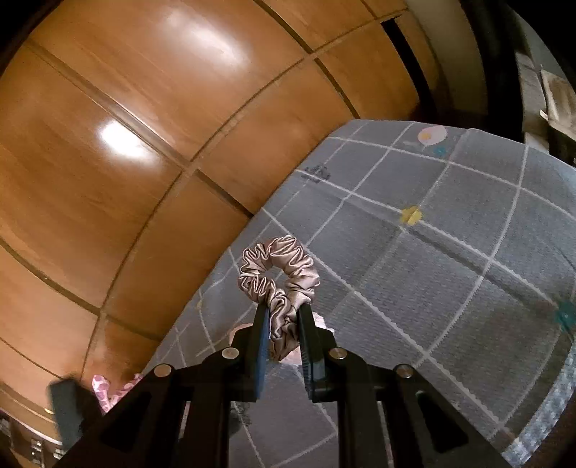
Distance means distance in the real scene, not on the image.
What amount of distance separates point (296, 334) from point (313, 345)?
0.03 meters

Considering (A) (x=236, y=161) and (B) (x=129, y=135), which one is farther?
(A) (x=236, y=161)

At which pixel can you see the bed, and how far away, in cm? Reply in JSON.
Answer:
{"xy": [450, 252], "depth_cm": 16.6}

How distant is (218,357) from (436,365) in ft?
0.55

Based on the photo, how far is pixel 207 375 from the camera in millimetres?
64

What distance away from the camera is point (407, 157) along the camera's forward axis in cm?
25.6

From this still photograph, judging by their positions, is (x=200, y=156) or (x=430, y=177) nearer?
(x=430, y=177)

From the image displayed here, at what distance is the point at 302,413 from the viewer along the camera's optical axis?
7.05 inches

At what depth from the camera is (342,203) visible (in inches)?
11.61

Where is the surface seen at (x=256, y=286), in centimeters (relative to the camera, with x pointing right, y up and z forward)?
(-1.4, -1.9, 11.5)

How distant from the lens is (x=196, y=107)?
319 millimetres

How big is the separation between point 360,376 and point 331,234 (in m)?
0.23

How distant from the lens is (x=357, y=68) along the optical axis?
1.339ft

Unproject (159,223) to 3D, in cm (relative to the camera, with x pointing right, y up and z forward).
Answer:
(-23.5, 5.2, 37.6)

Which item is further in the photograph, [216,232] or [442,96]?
[442,96]

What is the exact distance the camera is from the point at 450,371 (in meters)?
0.12

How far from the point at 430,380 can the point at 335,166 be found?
331 millimetres

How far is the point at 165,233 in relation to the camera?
1.272 feet
